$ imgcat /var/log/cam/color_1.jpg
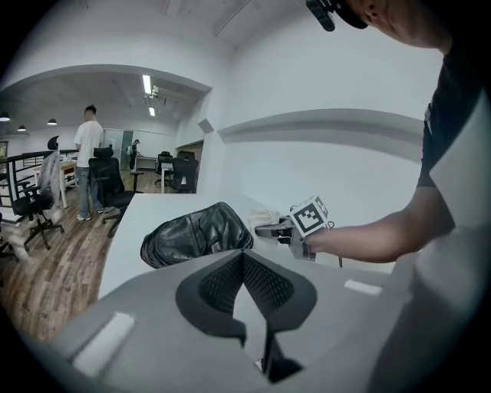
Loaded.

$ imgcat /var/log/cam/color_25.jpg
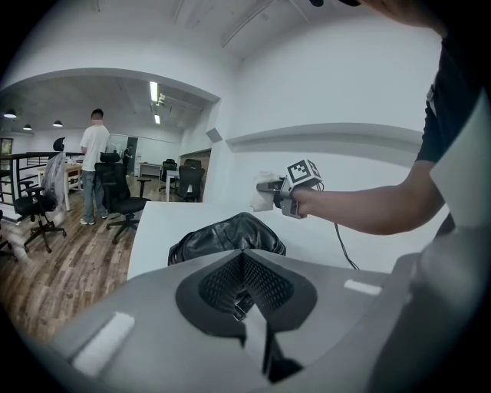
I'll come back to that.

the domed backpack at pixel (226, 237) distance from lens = 0.39 metres.
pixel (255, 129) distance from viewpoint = 1.09 metres.
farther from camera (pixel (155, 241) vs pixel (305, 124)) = Pixel (305, 124).
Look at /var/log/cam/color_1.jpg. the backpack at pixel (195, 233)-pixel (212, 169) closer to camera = The backpack at pixel (195, 233).
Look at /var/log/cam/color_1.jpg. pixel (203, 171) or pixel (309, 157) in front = Pixel (309, 157).
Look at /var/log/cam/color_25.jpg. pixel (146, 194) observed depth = 2.87 metres.
